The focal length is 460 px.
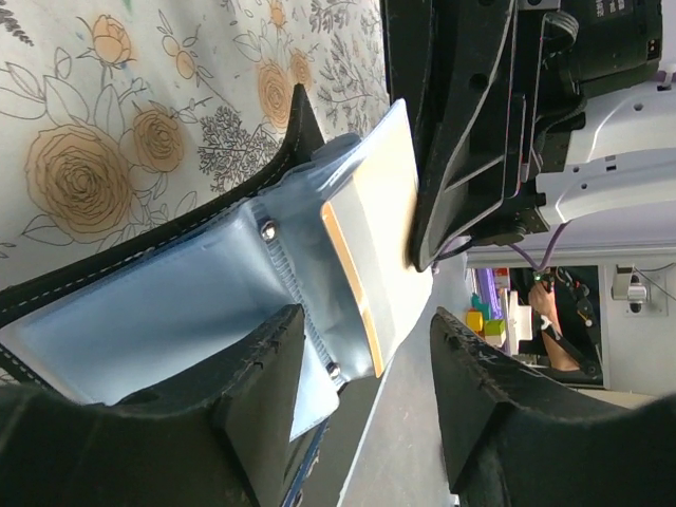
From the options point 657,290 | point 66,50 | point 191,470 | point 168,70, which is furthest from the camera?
point 657,290

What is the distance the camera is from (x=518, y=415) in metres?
0.060

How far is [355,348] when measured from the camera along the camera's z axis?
16.1 centimetres

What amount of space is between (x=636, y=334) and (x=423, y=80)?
108.1 centimetres

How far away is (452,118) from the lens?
0.182m

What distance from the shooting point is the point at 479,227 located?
467 mm

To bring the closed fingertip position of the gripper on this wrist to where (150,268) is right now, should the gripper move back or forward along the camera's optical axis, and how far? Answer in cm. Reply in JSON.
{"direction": "back", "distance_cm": 2.4}

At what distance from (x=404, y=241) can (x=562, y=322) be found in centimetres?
146.2

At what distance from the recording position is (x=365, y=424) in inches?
14.82

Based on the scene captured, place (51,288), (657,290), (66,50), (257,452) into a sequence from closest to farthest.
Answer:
(257,452)
(51,288)
(66,50)
(657,290)

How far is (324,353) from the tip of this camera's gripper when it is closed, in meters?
0.023

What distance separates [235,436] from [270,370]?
0.086 ft

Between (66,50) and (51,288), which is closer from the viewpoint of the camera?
(51,288)

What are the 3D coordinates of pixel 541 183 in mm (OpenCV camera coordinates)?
(196, -68, 423)

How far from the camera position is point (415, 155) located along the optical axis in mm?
185

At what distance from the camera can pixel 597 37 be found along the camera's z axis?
23.6 centimetres

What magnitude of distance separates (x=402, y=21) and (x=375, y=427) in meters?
0.322

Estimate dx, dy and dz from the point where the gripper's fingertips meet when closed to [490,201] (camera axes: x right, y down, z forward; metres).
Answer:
(0.066, -0.046, 0.070)

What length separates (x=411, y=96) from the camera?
0.190 m

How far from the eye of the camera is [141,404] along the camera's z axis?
0.070 metres

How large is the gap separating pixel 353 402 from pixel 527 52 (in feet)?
0.887

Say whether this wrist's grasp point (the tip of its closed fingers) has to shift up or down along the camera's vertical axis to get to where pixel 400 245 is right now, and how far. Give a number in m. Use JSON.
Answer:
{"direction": "up", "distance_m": 0.023}

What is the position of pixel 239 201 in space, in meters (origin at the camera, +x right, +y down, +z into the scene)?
(-0.028, -0.015, 0.134)

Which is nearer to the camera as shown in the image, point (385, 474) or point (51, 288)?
point (51, 288)

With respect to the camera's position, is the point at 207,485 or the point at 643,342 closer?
the point at 207,485

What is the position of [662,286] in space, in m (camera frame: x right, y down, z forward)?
(0.725, 0.074, 0.954)

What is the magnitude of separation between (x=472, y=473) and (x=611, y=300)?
44.79 inches
